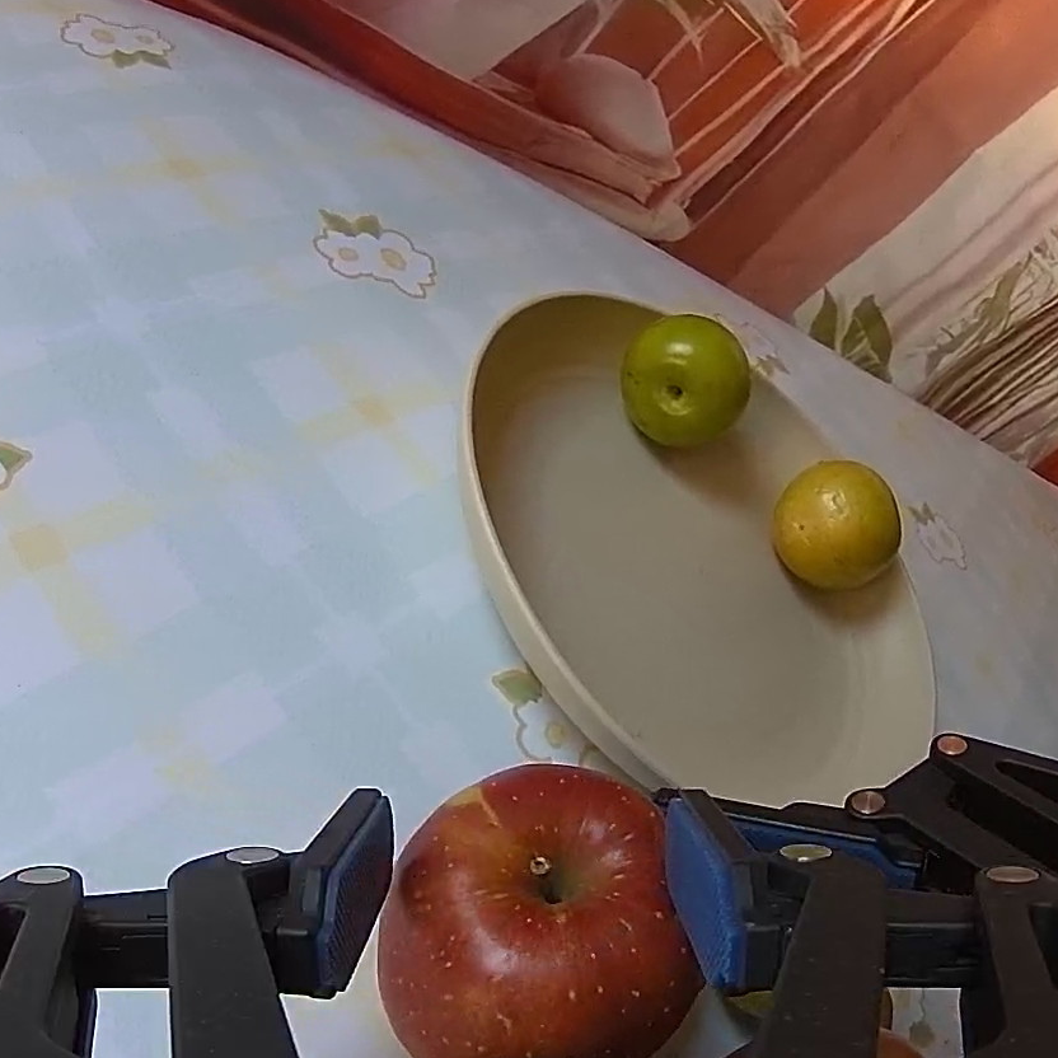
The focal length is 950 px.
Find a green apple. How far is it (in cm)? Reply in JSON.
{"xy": [684, 379], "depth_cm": 29.3}
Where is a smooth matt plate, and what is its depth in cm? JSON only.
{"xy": [636, 580], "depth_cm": 27.6}
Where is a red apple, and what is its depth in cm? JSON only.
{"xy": [529, 936], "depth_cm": 12.5}
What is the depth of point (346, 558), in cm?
22.3
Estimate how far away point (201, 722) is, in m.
0.180
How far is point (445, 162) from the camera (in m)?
0.343
